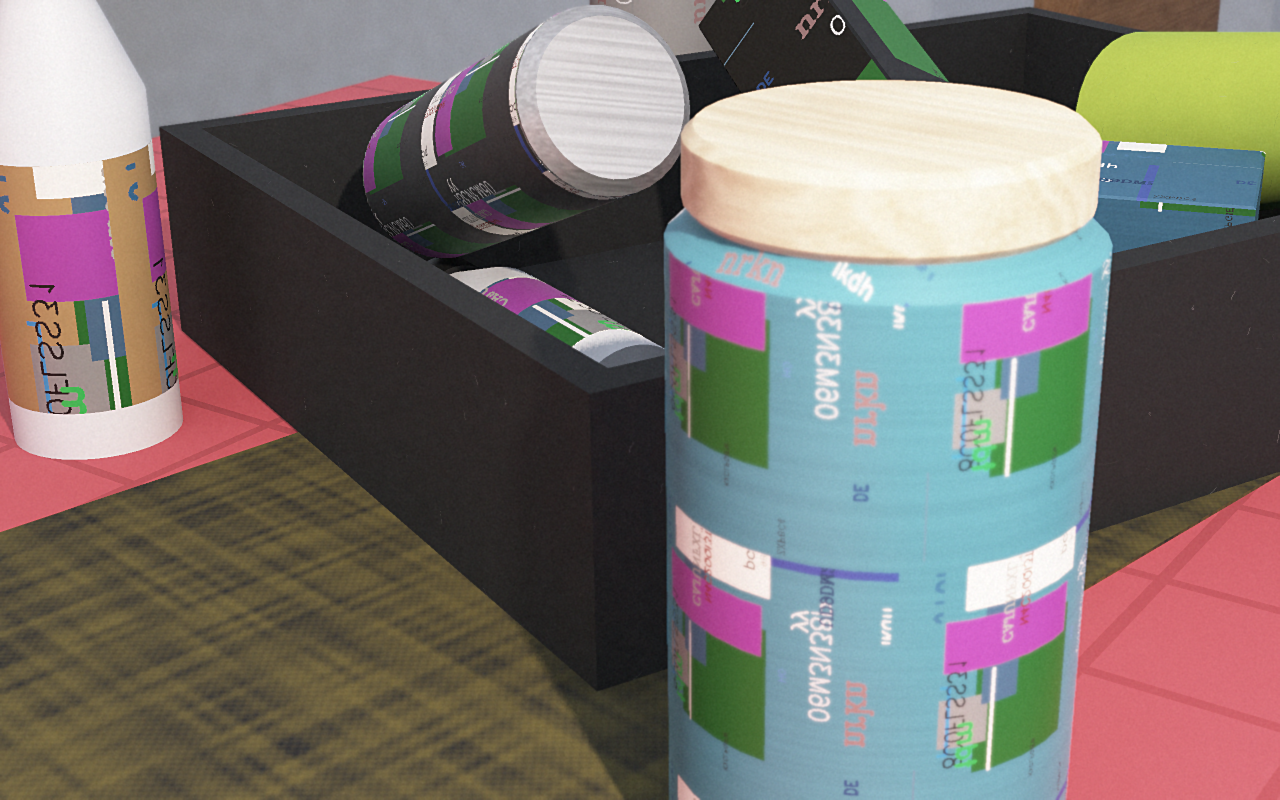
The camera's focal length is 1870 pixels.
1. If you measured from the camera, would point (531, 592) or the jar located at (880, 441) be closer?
The jar located at (880, 441).
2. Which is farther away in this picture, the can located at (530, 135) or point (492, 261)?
Point (492, 261).
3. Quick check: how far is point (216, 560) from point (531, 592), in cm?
Approx. 9.9 cm.
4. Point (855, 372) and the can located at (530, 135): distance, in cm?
Approx. 22.2 cm.
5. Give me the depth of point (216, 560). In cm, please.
Approx. 50.4 cm.
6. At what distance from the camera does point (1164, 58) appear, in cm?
Approx. 66.3 cm.
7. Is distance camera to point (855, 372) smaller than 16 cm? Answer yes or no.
No.
